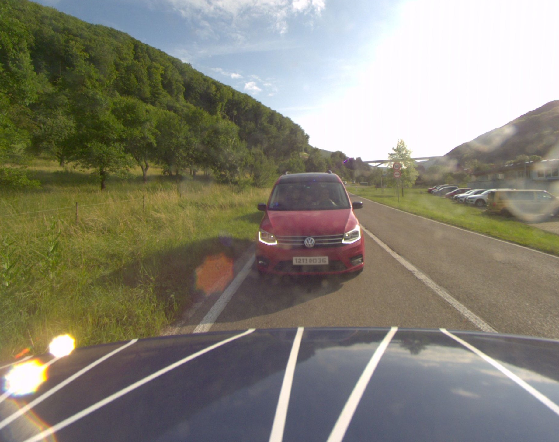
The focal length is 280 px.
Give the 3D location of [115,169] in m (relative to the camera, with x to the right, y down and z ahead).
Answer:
(-11.27, -3.69, 19.92)

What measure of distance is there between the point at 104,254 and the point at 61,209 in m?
10.5

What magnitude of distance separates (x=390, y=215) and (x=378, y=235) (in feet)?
18.1

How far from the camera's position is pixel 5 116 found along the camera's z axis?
12.6 metres

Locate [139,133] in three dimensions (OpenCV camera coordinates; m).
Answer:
(-10.65, -6.78, 21.55)

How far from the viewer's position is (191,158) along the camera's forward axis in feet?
89.3

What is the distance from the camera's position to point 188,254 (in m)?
5.90

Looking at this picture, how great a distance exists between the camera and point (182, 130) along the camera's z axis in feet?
82.1

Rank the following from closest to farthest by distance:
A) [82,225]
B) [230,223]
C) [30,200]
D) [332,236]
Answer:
[332,236] < [82,225] < [230,223] < [30,200]

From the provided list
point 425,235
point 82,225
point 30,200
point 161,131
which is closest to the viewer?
point 425,235

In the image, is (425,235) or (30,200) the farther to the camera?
(30,200)

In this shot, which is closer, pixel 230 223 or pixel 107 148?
pixel 230 223

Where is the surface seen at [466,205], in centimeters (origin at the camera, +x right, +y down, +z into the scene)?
(1914, -155, 2675)

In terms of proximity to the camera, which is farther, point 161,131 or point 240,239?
point 161,131

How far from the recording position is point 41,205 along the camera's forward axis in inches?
564

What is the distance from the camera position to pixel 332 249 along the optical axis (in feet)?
12.9

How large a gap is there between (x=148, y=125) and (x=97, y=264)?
19.4 meters

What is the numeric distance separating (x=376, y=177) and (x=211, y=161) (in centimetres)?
4779

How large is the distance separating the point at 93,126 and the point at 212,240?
58.0ft

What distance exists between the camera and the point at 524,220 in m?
17.4

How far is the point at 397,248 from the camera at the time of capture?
267 inches

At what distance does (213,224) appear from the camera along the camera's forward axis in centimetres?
1089

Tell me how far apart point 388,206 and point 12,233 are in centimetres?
1741
